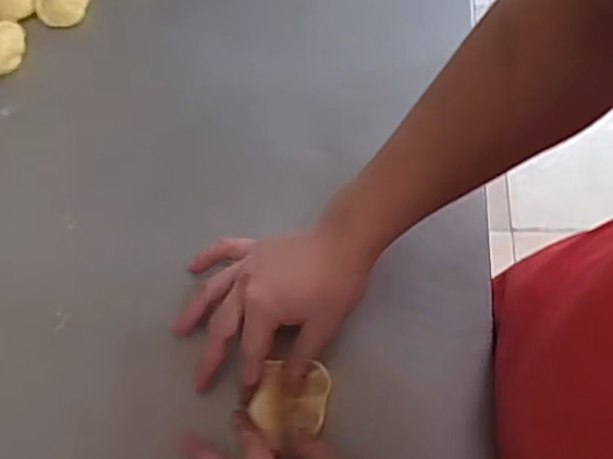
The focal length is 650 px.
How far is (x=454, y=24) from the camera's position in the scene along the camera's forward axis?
0.661 m

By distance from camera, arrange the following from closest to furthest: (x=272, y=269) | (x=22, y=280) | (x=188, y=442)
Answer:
1. (x=272, y=269)
2. (x=188, y=442)
3. (x=22, y=280)

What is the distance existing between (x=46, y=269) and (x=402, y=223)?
0.315m

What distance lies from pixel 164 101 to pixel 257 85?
8.9 centimetres

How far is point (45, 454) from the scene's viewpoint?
50.6 centimetres

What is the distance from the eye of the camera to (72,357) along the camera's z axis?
1.774ft

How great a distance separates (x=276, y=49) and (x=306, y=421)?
36.0cm

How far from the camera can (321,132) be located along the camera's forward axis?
0.613 meters

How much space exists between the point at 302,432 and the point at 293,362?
53 millimetres

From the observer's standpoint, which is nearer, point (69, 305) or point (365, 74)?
point (69, 305)

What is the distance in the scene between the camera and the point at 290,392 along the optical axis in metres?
0.508

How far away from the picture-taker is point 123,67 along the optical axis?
637 millimetres

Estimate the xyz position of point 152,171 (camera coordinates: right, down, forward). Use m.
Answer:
(-0.138, -0.052, 0.589)

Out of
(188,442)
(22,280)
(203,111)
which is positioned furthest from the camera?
(203,111)

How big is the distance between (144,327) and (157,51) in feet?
0.909

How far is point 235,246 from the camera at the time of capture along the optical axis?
523 mm

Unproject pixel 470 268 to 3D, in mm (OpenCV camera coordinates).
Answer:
(137, 32, 541)

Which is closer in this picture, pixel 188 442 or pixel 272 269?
pixel 272 269

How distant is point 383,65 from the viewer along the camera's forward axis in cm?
64.8

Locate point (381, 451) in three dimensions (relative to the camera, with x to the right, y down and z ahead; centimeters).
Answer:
(6.0, 17.7, 51.1)

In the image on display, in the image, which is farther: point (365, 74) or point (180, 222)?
point (365, 74)

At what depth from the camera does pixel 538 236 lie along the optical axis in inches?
55.60

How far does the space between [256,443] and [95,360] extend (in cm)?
16.6
